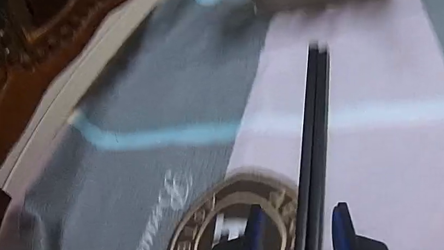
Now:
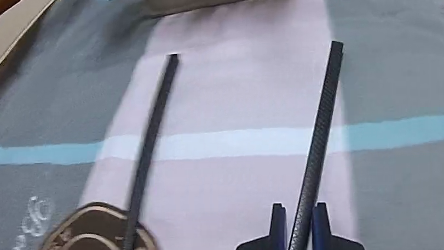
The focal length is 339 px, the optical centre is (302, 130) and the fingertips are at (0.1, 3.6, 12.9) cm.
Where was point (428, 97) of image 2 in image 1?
out of view
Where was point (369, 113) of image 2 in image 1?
out of view
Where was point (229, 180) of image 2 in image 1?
[370, 148]
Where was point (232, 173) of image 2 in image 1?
[371, 142]
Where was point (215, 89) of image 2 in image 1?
[341, 76]
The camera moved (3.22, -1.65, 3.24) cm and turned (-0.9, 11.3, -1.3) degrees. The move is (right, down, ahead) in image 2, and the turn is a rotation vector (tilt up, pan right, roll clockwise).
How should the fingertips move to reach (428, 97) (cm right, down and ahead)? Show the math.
Match in image 1: out of view, so can't triangulate
Estimated depth ≈ 15.7 cm
Right of the camera ≈ 6.2 cm
Down from the camera ≈ -1.6 cm
From the fingertips = (right, down, depth) − fingertips = (6.2, -1.6, 15.7) − (0.1, 3.6, 12.9) = (6.1, -5.2, 2.8) cm
Between the fingers? no
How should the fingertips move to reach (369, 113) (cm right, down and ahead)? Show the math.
Match in image 1: out of view, so can't triangulate
Estimated depth ≈ 15.7 cm
Right of the camera = (x − centre x) × depth / focal length = (369 − 302) × 15.7 / 339 = 3.1 cm
Down from the camera = (y − centre y) × depth / focal length = (113 − 130) × 15.7 / 339 = -0.8 cm
From the fingertips = (right, down, depth) − fingertips = (3.1, -0.8, 15.7) − (0.1, 3.6, 12.9) = (3.0, -4.4, 2.8) cm
Between the fingers? no
